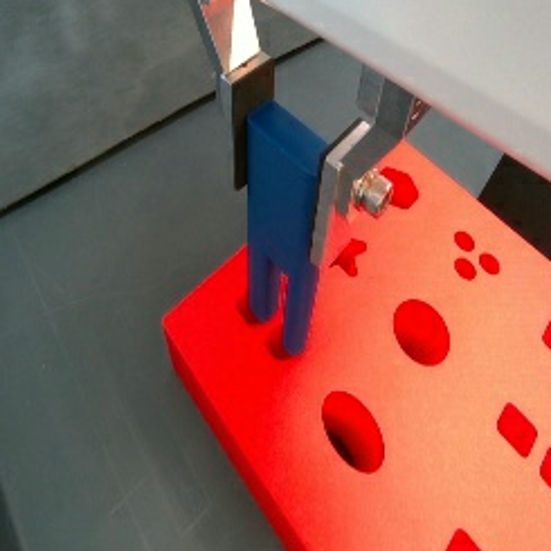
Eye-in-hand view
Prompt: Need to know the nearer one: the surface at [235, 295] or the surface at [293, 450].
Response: The surface at [293, 450]

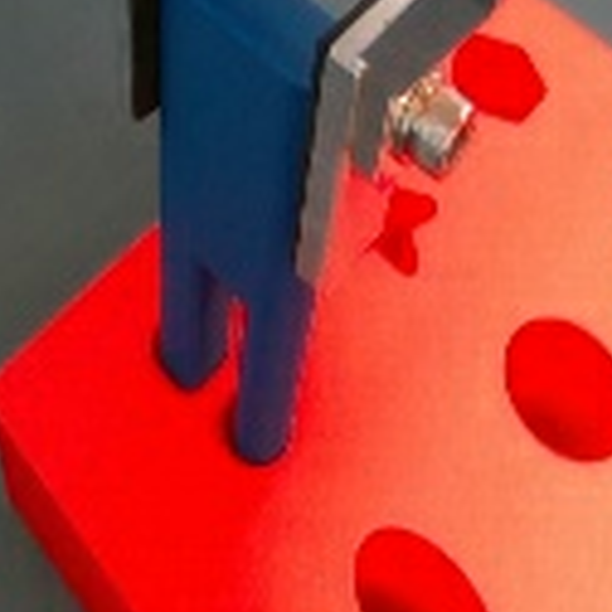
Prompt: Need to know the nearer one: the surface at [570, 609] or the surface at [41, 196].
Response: The surface at [570, 609]

